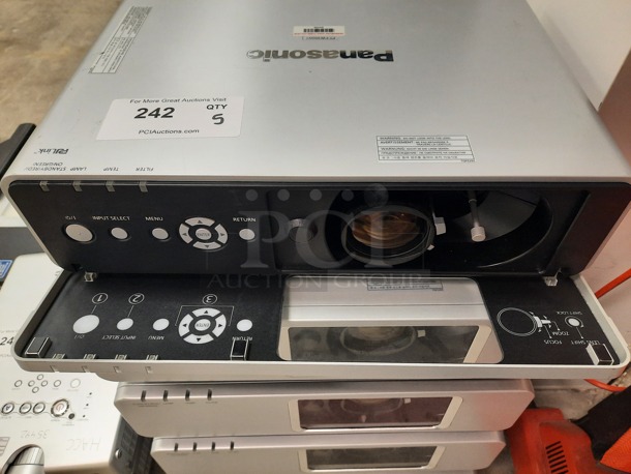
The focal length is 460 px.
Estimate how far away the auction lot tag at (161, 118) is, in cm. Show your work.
Edges: (102, 120), (242, 118)
True size ≈ 10.6 cm
Size in pixels = √((242 − 102)² + (120 − 118)²) = 140 px
Distance = focal length × true size / size in pixels = 460 × 10.6 / 140 = 34.8 cm
